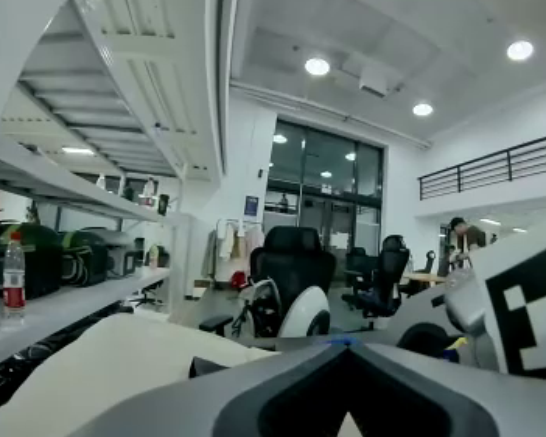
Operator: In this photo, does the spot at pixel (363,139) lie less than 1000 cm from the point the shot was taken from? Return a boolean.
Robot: true
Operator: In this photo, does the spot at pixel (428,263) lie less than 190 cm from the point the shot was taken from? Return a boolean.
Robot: false
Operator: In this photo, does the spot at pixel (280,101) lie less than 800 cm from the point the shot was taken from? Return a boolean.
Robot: true
